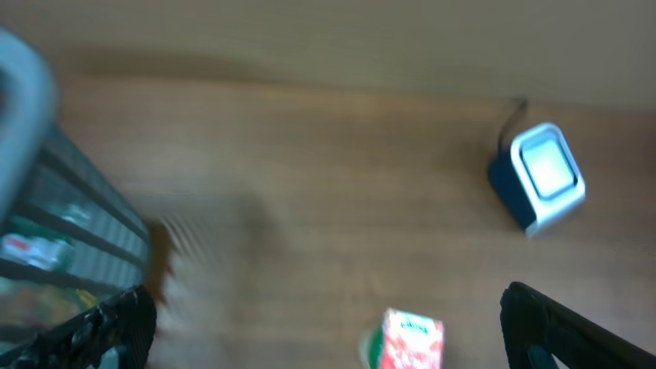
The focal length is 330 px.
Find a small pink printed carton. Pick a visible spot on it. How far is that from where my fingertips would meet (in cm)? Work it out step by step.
Where the fingertips would meet: pixel (325, 302), depth ≈ 9.5 cm
Small pink printed carton: pixel (413, 341), depth ≈ 30.6 cm
Forward = object depth - fingertip depth = 30.6 - 9.5 = 21.1 cm
Right of the fingertips ≈ 7.9 cm
Down from the fingertips ≈ 11.1 cm
Distance = sqrt(forward^2 + right^2 + down^2) = sqrt(21.1^2 + 7.9^2 + 11.1^2) = 25.1 cm
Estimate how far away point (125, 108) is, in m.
0.53
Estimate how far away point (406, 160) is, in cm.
51.3
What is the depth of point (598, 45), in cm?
45.5
